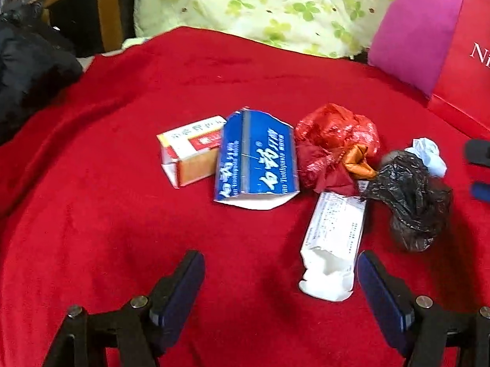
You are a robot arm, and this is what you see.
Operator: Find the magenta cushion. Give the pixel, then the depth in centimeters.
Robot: x=414, y=35, 45.3 cm
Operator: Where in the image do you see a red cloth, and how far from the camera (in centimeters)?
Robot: x=83, y=215, 20.4 cm
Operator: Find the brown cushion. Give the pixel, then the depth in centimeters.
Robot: There isn't a brown cushion in this view.
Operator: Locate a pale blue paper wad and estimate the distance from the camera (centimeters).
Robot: x=429, y=153, 26.1 cm
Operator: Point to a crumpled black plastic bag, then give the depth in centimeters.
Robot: x=414, y=199, 17.7 cm
